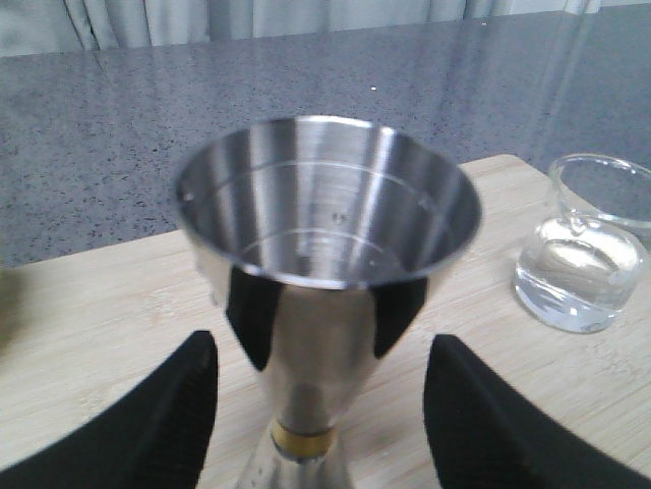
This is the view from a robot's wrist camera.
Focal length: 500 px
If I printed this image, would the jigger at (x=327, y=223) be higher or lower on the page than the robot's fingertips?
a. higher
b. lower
a. higher
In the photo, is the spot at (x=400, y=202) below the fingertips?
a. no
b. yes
a. no
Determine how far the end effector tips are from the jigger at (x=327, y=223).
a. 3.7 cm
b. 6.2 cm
a. 3.7 cm
